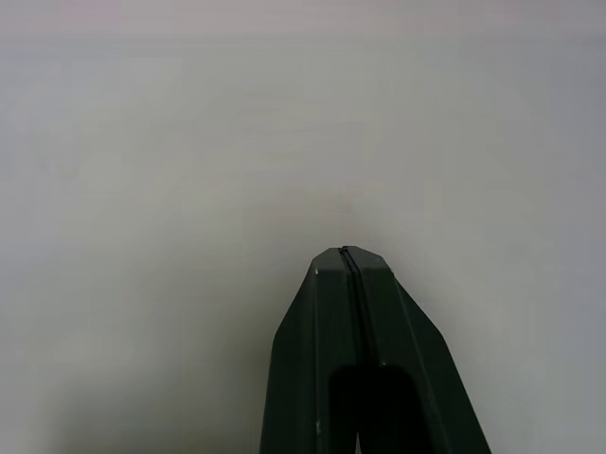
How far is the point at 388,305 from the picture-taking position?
0.065 meters

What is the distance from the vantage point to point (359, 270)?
0.235 feet

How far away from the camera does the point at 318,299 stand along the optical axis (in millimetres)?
66

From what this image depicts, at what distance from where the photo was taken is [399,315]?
0.209 feet

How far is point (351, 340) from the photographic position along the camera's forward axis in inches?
2.38

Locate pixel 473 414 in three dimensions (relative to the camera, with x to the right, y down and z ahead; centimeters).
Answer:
(2.6, 2.8, 5.5)

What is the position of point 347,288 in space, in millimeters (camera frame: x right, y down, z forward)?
(8, 11, 69)

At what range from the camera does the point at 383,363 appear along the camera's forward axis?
0.057m

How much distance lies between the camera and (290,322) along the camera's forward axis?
0.218ft

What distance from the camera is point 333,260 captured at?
7.8 centimetres

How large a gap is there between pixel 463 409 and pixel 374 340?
16mm

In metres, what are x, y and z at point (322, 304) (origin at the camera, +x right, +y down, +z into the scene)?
(0.003, 0.013, 0.065)

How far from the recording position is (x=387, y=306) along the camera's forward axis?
0.065 m
